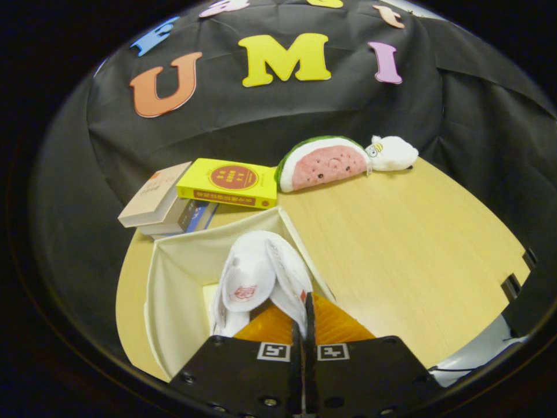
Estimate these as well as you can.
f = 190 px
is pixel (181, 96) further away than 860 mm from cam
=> no
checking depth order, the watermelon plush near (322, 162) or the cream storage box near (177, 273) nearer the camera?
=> the cream storage box
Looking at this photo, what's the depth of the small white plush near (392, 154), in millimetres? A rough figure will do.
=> roughly 505 mm
